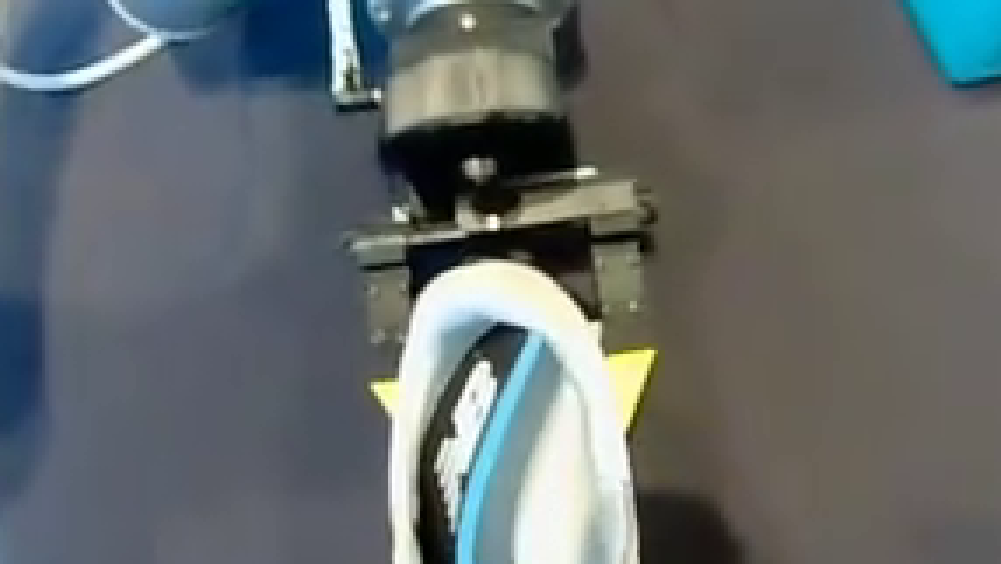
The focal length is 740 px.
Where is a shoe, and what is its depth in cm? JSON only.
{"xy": [509, 443], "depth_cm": 24.9}
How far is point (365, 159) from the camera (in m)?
0.391
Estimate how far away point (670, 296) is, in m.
0.352
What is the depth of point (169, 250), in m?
0.397
